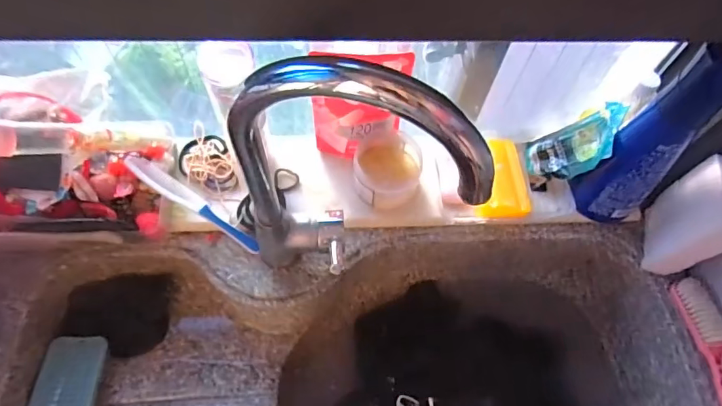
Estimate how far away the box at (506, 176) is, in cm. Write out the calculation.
Edge pixels: (502, 138), (502, 218)
Real size parallel to the image plane ≈ 10.1 cm
Apparent size = 218 − 138 = 80 px
Focal length ≈ 470 px
Depth = focal length × real size ÷ apparent size = 470 × 10.1 ÷ 80 = 59.3 cm
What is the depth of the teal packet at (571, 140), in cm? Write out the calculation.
Edge pixels: (524, 161), (629, 108)
Real size parallel to the image plane ≈ 14.4 cm
Apparent size = √((629 − 524)² + (161 − 108)²) = 118 px
Depth = focal length × real size ÷ apparent size = 470 × 14.4 ÷ 118 = 57.4 cm
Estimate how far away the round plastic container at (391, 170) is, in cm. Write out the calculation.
Edge pixels: (387, 132), (387, 209)
Real size parallel to the image plane ≈ 9.6 cm
Apparent size = 209 − 132 = 77 px
Depth = focal length × real size ÷ apparent size = 470 × 9.6 ÷ 77 = 58.6 cm
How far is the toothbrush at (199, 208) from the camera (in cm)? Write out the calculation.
Edge pixels: (125, 156), (258, 249)
Real size parallel to the image plane ≈ 19.2 cm
Apparent size = √((258 − 125)² + (249 − 156)²) = 162 px
Depth = focal length × real size ÷ apparent size = 470 × 19.2 ÷ 162 = 55.7 cm
